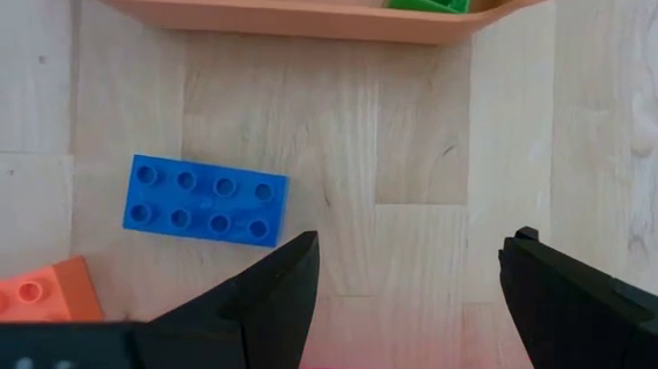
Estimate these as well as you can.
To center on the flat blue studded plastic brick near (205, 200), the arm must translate left.
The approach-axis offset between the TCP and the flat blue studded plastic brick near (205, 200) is 0.046 m.
